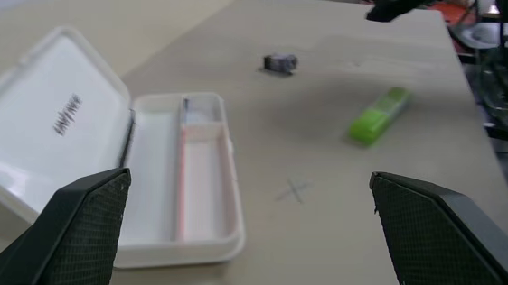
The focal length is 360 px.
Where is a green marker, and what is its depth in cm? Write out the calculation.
Location: (373, 122)
Edge pixels: (371, 105), (390, 124)
Span in pixels = sqrt((390 - 371)^2 + (124 - 105)^2) = 27 px
True span: about 2.4 cm
Depth = focal length * true span / span in pixels = 360 * 2.4 / 27 = 32.0 cm
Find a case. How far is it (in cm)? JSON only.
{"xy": [58, 122], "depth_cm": 21.8}
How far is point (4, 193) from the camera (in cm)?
16.5
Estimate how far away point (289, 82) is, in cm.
37.6
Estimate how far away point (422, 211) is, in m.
0.08
